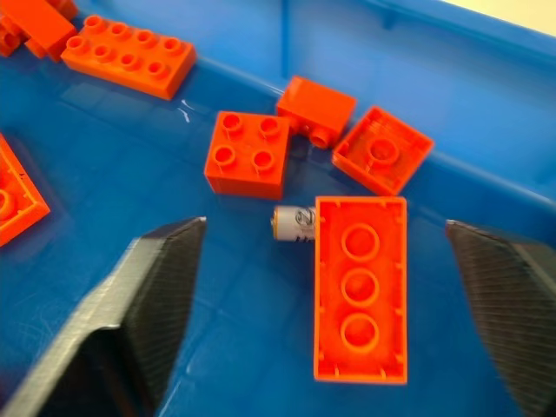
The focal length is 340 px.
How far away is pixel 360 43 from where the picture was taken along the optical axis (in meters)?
0.129

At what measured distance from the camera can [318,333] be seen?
0.106 meters

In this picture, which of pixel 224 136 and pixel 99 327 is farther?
pixel 224 136

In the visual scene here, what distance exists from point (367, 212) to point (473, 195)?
0.190 feet

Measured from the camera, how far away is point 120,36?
0.551ft

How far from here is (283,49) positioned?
14.8cm

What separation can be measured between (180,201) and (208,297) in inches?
1.73

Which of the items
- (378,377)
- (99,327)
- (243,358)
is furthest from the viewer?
(243,358)

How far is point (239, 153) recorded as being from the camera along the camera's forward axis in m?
0.139

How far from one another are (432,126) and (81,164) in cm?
15.8

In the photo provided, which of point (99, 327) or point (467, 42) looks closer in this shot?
point (99, 327)

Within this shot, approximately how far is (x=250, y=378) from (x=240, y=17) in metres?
0.144

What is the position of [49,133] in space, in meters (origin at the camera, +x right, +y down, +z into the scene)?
(-0.110, -0.037, 0.165)

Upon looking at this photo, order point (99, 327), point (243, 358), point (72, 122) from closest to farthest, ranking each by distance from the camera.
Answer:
point (99, 327), point (243, 358), point (72, 122)

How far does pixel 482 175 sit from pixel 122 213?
156mm

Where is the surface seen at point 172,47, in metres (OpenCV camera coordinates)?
(-0.051, -0.081, 0.171)

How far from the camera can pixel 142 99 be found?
17.0cm

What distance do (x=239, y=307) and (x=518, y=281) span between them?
9.1cm

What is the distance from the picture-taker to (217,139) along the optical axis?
14.1 cm

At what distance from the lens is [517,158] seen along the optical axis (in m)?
0.140

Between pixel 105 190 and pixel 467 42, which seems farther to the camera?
pixel 105 190

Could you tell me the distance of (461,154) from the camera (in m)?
0.149

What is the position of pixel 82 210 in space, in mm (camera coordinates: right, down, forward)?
(-84, 1, 148)
